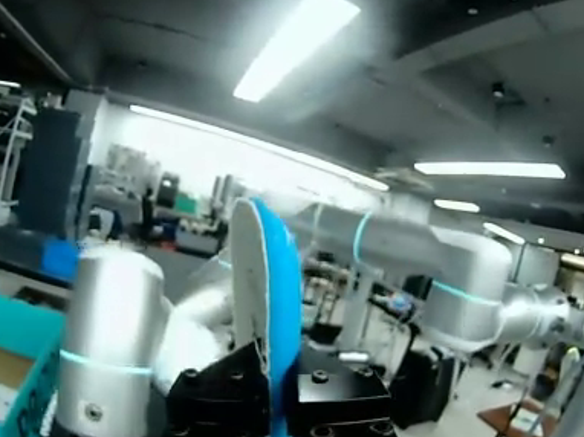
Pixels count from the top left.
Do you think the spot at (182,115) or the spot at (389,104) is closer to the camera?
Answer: Weighing the spot at (182,115) against the spot at (389,104) for camera distance, the nearer is the spot at (389,104).
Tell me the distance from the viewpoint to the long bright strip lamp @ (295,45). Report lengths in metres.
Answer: Relative to the camera, the long bright strip lamp @ (295,45) sits at a depth of 1.90 m.
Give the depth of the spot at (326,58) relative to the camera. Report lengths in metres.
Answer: From the viewpoint of this photo, the spot at (326,58) is 3.01 m away.
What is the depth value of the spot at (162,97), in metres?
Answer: Looking through the camera, the spot at (162,97) is about 4.46 m away.
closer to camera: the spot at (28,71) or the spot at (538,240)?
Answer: Of the spot at (28,71) and the spot at (538,240), the camera is closer to the spot at (28,71).
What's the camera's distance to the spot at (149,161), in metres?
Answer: The spot at (149,161) is at a depth of 4.58 m.
